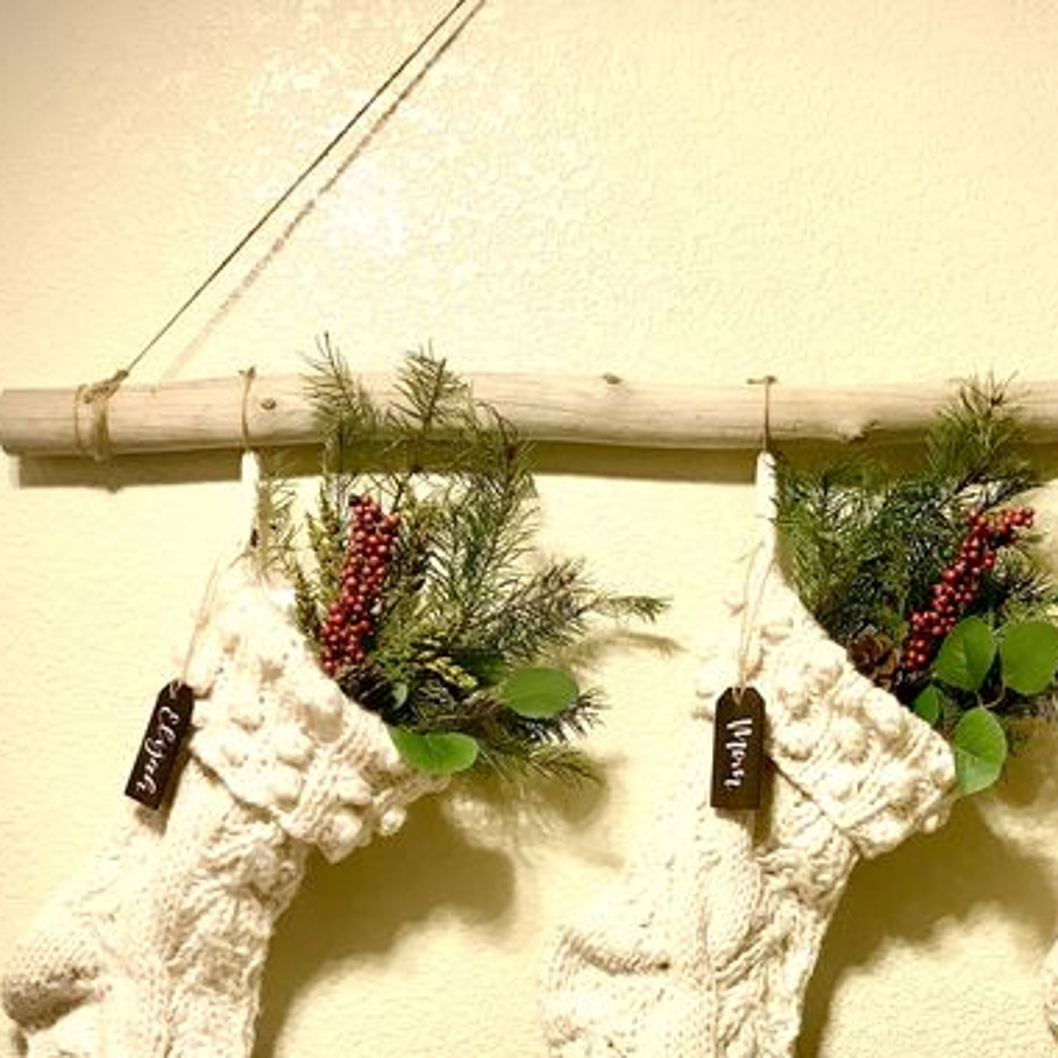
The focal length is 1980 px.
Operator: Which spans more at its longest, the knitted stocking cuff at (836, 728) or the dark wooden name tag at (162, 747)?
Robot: the knitted stocking cuff
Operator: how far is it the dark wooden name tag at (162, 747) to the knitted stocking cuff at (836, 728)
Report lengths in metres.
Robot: roughly 0.372 m
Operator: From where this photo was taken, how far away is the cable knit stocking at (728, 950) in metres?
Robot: roughly 1.098 m
